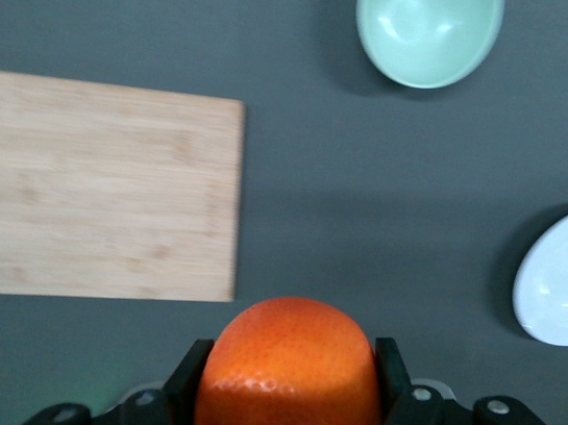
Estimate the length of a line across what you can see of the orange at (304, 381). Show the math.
Real span ≈ 5.5 cm
Endpoints: (200, 381), (376, 381)
Span in pixels = 376 − 200 = 176 px
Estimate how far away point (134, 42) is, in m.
0.391
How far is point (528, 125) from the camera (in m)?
0.480
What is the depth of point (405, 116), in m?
0.456
